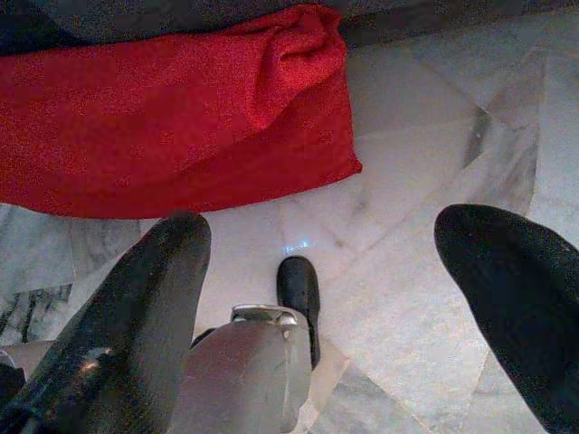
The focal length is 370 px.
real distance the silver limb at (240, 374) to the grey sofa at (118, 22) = 31.8 cm
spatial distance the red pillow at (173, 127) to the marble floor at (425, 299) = 46.3 cm
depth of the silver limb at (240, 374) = 18.6 cm
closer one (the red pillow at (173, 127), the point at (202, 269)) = The point at (202, 269)
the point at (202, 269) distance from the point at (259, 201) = 50.5 cm
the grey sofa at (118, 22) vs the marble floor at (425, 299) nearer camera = The grey sofa
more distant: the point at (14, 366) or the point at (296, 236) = The point at (296, 236)
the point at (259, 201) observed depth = 59.8 cm
